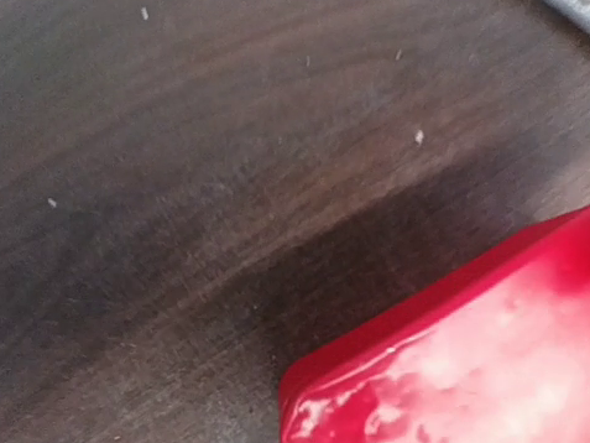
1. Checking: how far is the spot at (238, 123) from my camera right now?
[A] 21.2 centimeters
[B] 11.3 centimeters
A
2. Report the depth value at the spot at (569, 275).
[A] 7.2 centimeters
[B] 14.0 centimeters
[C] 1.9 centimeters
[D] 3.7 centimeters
B
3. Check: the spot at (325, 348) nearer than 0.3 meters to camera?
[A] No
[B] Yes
B
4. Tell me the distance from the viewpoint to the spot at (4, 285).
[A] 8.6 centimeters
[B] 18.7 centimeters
B
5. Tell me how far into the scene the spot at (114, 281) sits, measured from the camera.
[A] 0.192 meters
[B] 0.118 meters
A
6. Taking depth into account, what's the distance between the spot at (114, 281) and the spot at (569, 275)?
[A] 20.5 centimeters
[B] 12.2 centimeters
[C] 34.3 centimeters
A
